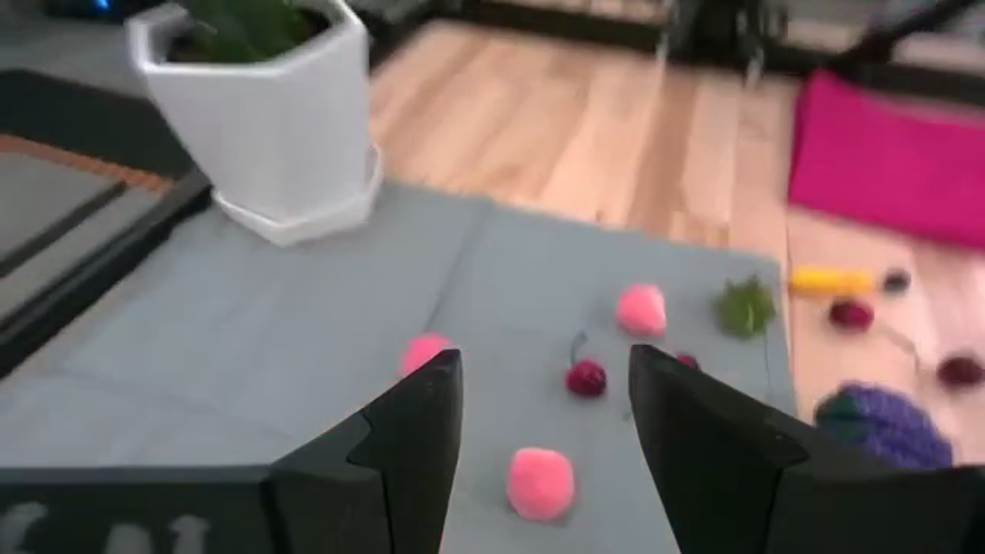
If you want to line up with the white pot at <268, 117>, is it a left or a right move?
left
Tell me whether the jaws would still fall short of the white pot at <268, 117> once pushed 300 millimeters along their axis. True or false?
false
